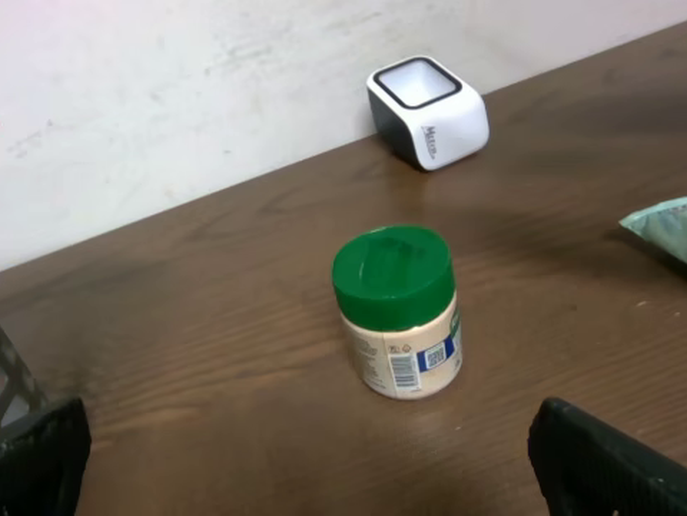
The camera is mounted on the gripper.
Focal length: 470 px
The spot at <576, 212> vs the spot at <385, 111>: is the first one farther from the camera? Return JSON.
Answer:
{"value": false}
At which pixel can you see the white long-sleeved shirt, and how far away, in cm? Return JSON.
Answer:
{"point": null, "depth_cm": null}
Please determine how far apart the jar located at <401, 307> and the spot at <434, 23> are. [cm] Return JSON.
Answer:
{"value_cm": 46.8}
